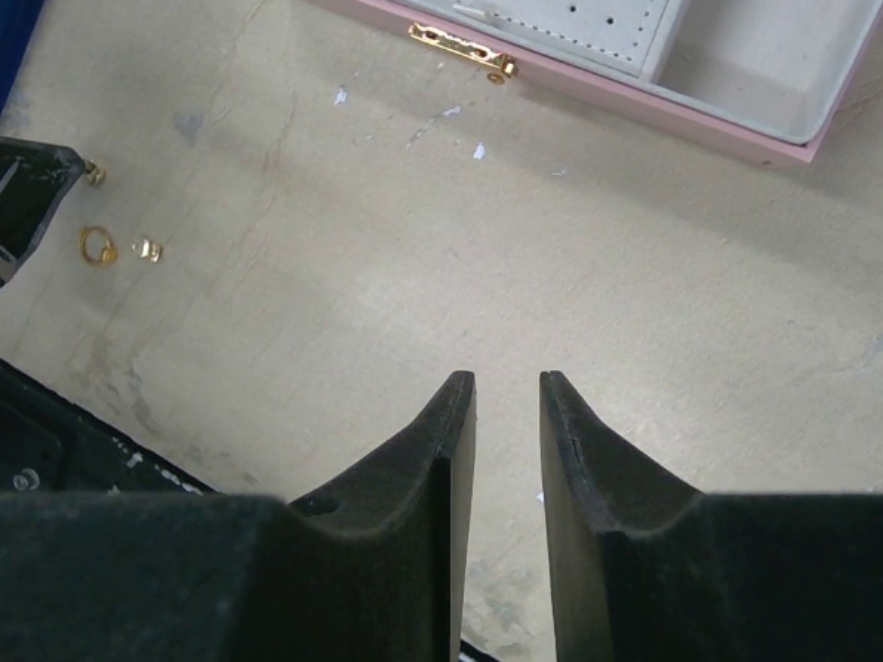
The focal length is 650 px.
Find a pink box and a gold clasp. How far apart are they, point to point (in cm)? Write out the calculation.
Pink box: at (762, 138), depth: about 18.5 cm
Gold clasp: at (462, 51), depth: about 20.8 cm
Gap across the image: about 9.5 cm
Depth gap = 20.8 - 18.5 = 2.3 cm
Distance = sqrt(gap across the image^2 + depth gap^2) = sqrt(9.5^2 + 2.3^2) = 9.8 cm
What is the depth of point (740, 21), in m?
0.214
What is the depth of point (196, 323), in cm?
33.9
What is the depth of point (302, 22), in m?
0.293
